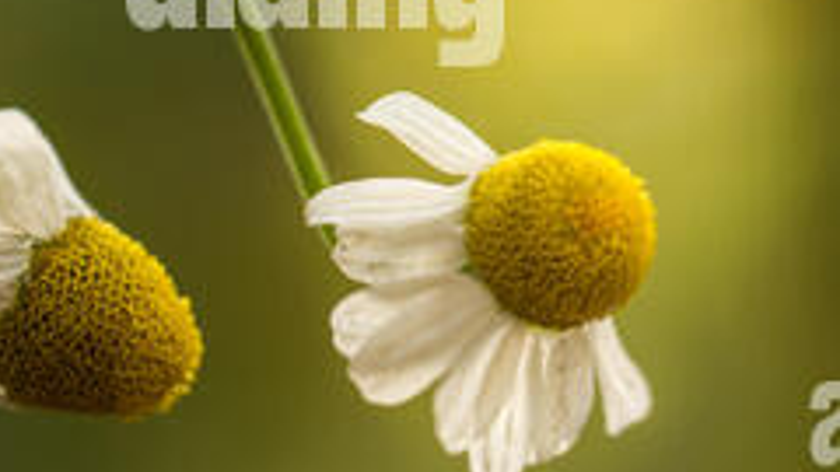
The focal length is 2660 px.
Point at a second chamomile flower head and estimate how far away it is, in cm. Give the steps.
Location: (491, 288)
Endpoints: (397, 96), (568, 449)
Size in the image = √((568 - 397)² + (449 - 96)²) = 392 px
Real size ≈ 1.6 cm
Depth = focal length × real size / size in the image = 2660 × 1.6 / 392 = 10.9 cm
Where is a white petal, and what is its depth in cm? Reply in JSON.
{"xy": [5, 176], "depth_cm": 10.1}
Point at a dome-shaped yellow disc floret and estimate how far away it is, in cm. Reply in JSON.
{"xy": [96, 330], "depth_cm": 10.1}
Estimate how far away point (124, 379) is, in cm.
10.1
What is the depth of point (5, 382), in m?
0.102
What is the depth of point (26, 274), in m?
0.103
